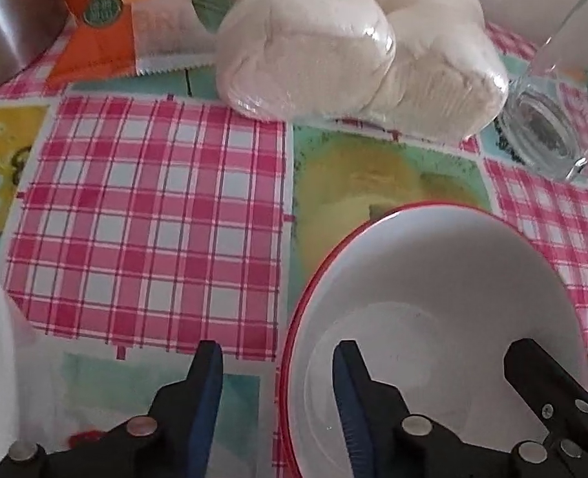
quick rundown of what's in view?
A white bowl with a red rim sits at the lower right on a pink-and-white checked cloth with printed panels. Along the top are an orange packet, pale rounded bundles that look wrapped in plastic, and a clear glass-like item. Black gripper fingers reach in from the bottom and right.

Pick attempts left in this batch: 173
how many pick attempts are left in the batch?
There are 173 pick attempts left.

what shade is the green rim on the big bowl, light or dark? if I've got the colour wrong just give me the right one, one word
Red

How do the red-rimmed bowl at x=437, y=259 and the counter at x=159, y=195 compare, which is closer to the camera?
red-rimmed bowl

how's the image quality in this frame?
Soft and a bit dim, but readable.

